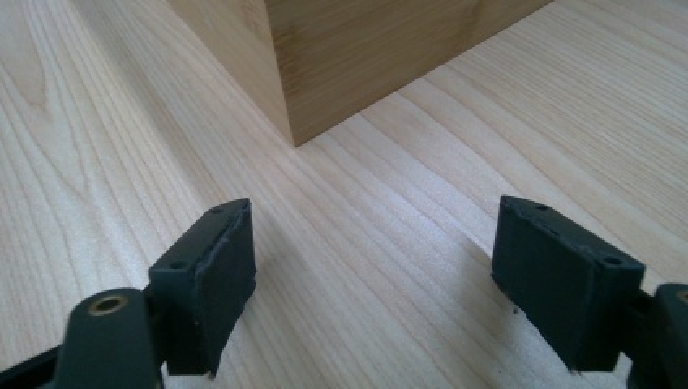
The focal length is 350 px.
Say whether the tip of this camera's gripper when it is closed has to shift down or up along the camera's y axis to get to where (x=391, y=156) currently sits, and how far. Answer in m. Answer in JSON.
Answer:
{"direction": "up", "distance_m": 0.020}

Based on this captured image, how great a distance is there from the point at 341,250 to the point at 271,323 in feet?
0.093

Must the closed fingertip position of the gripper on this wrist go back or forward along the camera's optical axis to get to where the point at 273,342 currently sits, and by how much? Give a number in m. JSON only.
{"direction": "back", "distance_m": 0.019}

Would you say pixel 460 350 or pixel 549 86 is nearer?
pixel 460 350

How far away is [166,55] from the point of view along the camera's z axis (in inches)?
5.97

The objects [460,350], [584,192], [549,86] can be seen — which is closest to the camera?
[460,350]

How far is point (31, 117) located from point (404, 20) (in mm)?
144

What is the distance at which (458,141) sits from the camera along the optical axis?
0.415 ft

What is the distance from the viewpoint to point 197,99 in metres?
0.138

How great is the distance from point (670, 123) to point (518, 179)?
0.067 metres

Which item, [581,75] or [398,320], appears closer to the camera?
[398,320]

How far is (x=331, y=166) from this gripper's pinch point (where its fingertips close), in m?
0.023

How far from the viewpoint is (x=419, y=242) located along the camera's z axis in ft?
0.353

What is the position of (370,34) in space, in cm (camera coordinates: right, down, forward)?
(0.8, -4.9, 10.9)

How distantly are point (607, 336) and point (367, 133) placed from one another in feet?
0.297

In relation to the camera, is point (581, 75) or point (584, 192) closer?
point (584, 192)

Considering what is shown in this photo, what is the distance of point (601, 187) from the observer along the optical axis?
117 mm

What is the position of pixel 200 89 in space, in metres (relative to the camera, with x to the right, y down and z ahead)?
(-0.057, -0.042, 0.141)

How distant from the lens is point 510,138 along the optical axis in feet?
0.417

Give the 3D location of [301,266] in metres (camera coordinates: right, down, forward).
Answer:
(-0.012, 0.021, 0.104)

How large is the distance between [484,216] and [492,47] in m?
0.084

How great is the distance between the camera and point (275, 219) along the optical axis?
11.2 centimetres

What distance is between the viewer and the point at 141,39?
0.516 feet

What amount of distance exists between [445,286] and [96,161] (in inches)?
4.91

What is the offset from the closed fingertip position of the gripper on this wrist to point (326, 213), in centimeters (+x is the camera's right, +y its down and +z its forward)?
(-1.4, -0.1, 0.0)

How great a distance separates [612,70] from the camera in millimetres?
145

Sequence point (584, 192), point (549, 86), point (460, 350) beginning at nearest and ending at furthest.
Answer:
point (460, 350) < point (584, 192) < point (549, 86)
